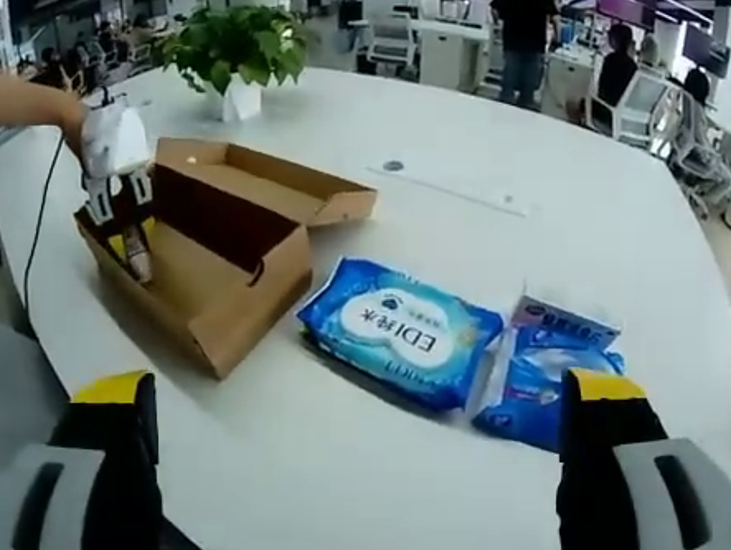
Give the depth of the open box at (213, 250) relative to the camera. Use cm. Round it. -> 43 cm.
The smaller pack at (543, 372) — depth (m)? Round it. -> 0.26 m.
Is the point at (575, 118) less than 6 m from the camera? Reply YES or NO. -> YES.
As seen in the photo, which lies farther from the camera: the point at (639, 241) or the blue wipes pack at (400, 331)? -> The point at (639, 241).
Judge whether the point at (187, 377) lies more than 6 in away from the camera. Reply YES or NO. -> YES.
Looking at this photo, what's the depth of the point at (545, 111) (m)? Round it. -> 2.45 m.
